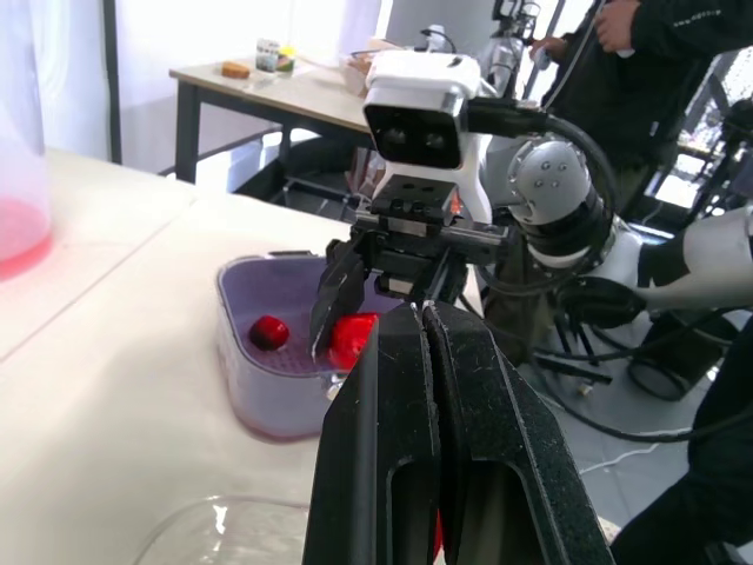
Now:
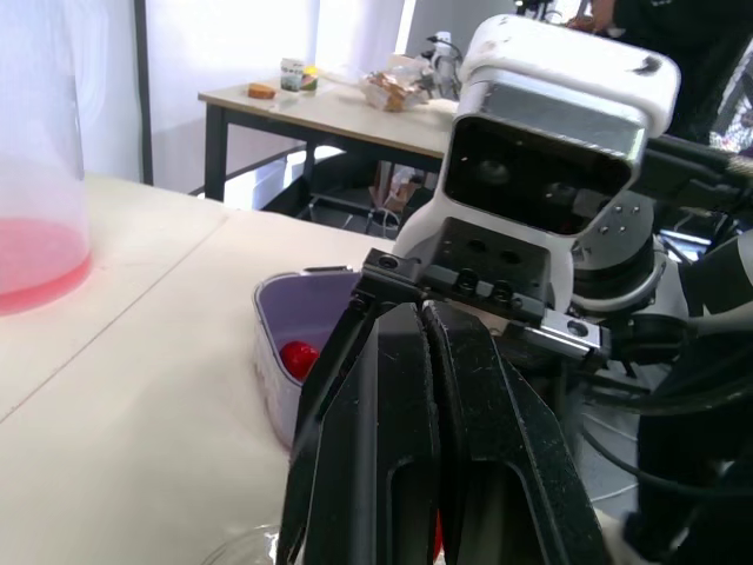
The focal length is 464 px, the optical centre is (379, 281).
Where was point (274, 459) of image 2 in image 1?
[233, 437]
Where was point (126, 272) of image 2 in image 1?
[89, 251]
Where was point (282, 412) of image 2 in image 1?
[241, 392]
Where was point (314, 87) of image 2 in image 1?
[291, 68]
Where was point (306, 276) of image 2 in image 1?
[270, 259]
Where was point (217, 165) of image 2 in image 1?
[188, 144]
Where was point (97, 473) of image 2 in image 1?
[53, 450]
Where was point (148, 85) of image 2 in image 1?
[117, 59]
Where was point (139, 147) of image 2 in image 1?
[107, 123]
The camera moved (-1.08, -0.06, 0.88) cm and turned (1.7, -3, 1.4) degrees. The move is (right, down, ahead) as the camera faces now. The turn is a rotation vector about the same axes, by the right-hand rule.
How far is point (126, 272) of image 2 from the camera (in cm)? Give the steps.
In image 1: (89, 251)
Lens distortion: small
Without the rotation = (89, 251) rotated by (-1.7, 3, -1.4) degrees = (122, 272)
Parallax in x = 122 - 126 = -4 px, too small to triangulate
Estimated depth ≈ 47.0 cm
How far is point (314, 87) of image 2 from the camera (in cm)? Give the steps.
In image 1: (291, 68)
Lens distortion: small
Without the rotation = (291, 68) rotated by (-1.7, 3, -1.4) degrees = (312, 88)
Parallax in x = 312 - 314 = -2 px, too small to triangulate
Estimated depth ≈ 142.7 cm
